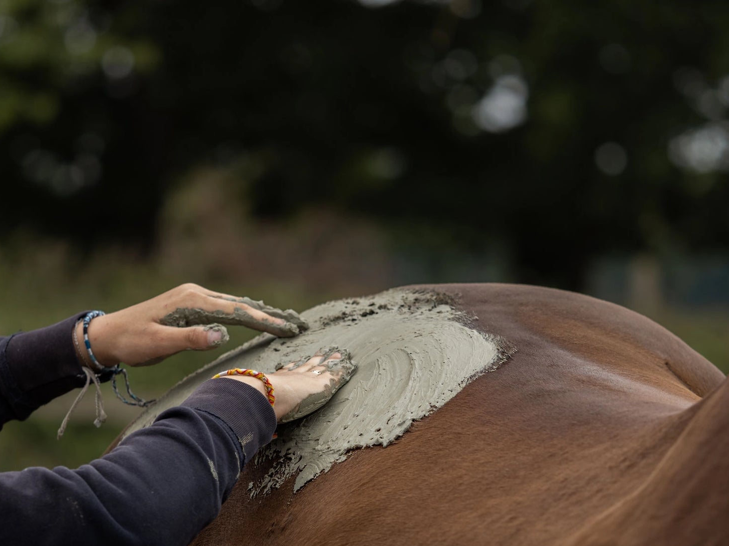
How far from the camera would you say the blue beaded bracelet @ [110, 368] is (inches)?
The blue beaded bracelet @ [110, 368] sits about 50.1 inches away.

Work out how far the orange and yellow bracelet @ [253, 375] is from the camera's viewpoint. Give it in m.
Close to 1.114 meters.

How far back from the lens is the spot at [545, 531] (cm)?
Depth: 97.5 centimeters.

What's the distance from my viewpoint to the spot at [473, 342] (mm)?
The camera is 1196 millimeters from the spot at [473, 342].

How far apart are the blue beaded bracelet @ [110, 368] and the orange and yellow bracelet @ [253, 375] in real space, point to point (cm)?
Straight line: 21.3 centimeters.

